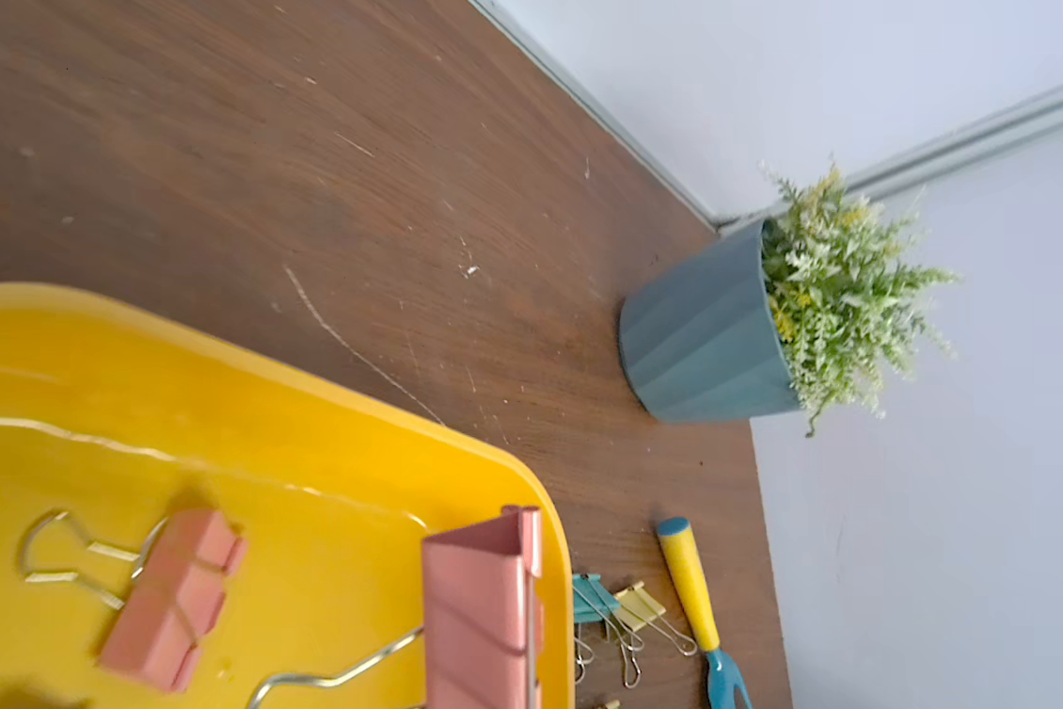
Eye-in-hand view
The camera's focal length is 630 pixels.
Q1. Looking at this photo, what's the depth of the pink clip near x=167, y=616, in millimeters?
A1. 201 mm

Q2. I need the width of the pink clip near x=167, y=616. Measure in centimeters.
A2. 2.9 cm

